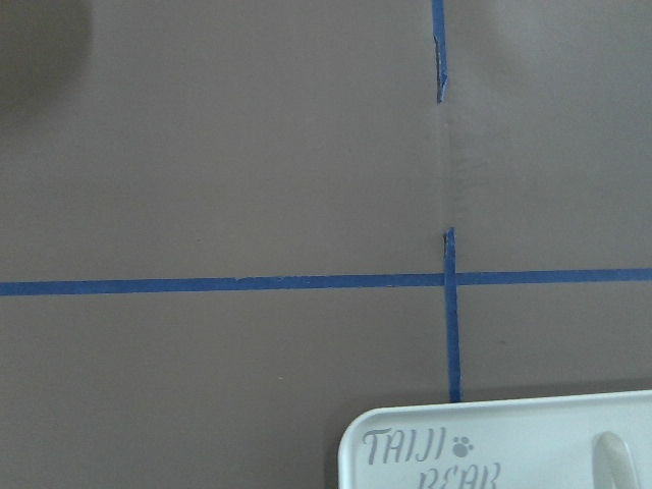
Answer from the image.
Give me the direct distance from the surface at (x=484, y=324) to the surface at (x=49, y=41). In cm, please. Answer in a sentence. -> The distance separating the surface at (x=484, y=324) and the surface at (x=49, y=41) is roughly 40.8 cm.
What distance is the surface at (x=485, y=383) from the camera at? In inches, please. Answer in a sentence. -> The distance between the lens and the surface at (x=485, y=383) is 14.6 in.
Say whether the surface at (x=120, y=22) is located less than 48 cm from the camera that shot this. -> Yes
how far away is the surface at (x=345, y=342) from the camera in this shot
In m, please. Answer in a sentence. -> The surface at (x=345, y=342) is at a depth of 0.363 m.
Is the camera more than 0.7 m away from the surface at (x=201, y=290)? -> No
